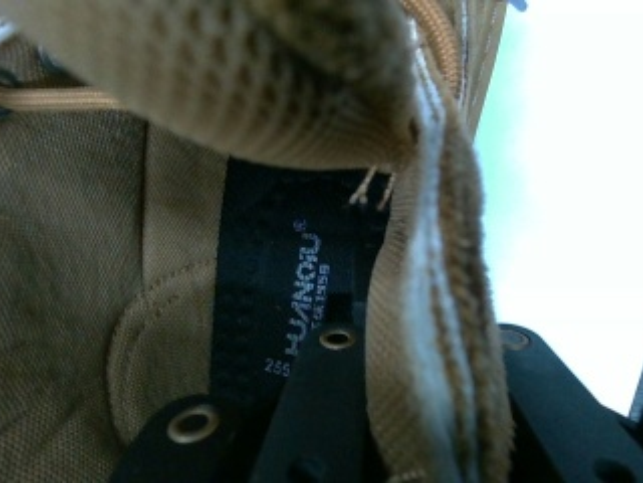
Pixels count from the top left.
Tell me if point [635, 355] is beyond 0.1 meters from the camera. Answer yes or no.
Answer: yes
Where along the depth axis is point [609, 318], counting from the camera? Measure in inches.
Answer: 7.7 inches
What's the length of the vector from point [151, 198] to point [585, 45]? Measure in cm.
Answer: 19.6 centimeters
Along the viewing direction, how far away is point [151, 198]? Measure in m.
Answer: 0.187 meters
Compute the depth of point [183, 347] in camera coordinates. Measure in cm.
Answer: 18.8 centimeters
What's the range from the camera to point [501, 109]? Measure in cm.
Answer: 18.8 centimeters
